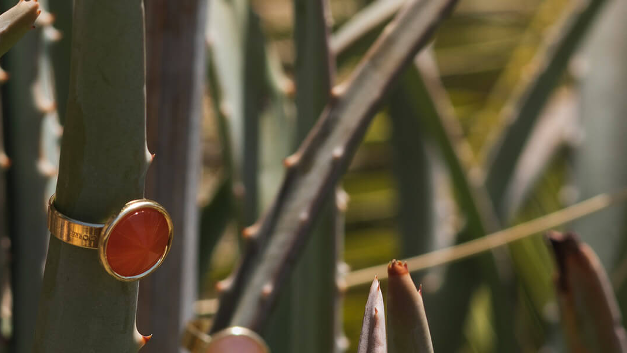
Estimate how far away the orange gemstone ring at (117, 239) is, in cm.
74.7
